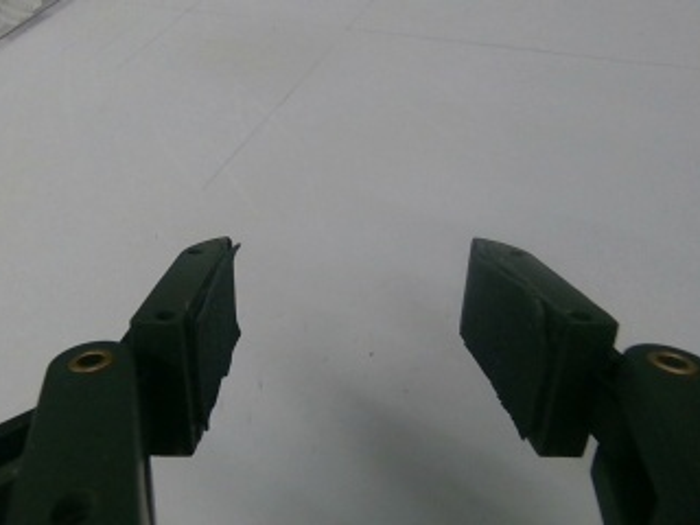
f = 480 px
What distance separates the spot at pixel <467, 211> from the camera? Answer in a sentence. From where the picture was taken, the spot at pixel <467, 211> is about 7.0 in away.
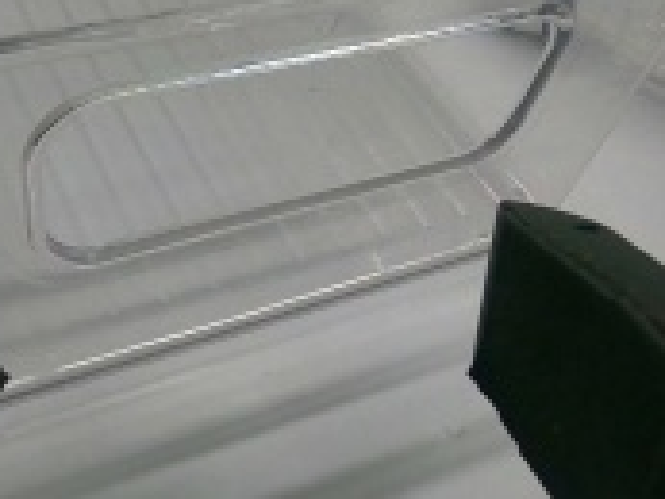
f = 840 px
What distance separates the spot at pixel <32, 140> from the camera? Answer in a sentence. From where the picture was taken, the spot at pixel <32, 140> is about 3.8 in away.
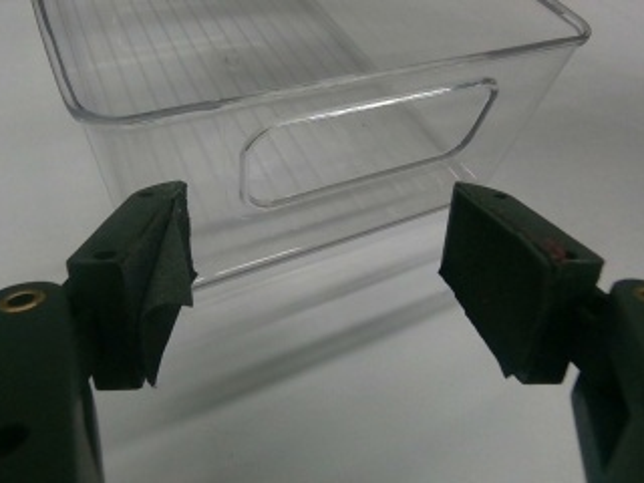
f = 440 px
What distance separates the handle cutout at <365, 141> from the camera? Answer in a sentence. From where the picture was taken, the handle cutout at <365, 141> is about 8.5 in away.
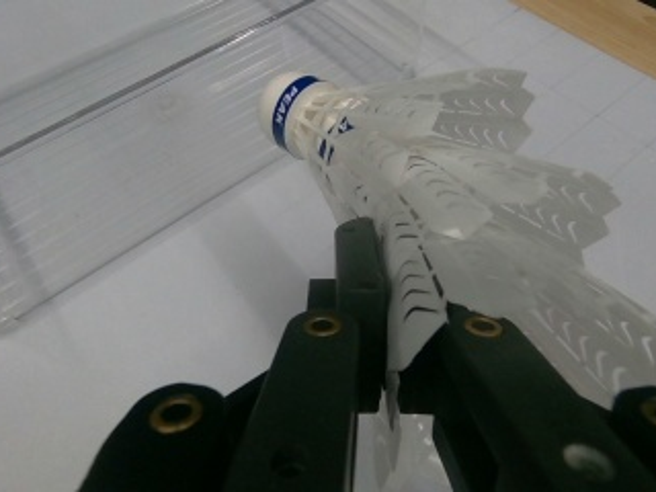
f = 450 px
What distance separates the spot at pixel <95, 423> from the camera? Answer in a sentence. From where the picture was taken, the spot at pixel <95, 423> is about 6.8 in away.
